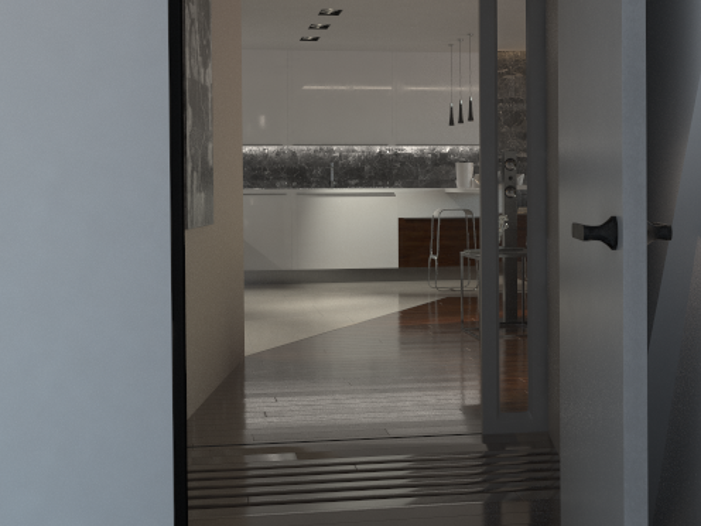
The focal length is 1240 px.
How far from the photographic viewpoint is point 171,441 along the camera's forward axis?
2868mm

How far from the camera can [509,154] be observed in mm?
5175

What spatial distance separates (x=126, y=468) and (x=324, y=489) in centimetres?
157

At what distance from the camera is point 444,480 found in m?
4.44

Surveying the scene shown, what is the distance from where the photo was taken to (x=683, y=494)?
2459 millimetres

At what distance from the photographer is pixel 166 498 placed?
2873 mm

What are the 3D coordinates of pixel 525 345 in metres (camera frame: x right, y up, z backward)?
(0.74, -0.35, -5.23)

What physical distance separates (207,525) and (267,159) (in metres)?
10.1

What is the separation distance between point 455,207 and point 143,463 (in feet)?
35.1

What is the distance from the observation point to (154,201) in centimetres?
283

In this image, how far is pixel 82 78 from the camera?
9.17 ft

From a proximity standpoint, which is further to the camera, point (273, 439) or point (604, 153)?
point (273, 439)

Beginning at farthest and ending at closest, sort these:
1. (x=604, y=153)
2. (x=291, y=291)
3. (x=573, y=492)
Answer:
1. (x=291, y=291)
2. (x=573, y=492)
3. (x=604, y=153)

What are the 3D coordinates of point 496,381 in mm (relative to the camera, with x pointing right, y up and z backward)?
(616, -495, -5218)

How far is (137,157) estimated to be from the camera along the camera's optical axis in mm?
2820

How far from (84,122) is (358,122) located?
10.8 meters

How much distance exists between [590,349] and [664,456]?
0.35m

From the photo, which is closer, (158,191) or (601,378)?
(601,378)

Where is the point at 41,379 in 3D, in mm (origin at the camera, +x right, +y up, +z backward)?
(-680, -256, -2824)

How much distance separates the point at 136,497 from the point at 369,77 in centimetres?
1099

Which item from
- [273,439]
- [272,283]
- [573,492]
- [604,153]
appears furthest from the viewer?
[272,283]

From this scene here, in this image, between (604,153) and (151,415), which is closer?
(604,153)

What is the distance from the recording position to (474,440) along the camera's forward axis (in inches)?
201
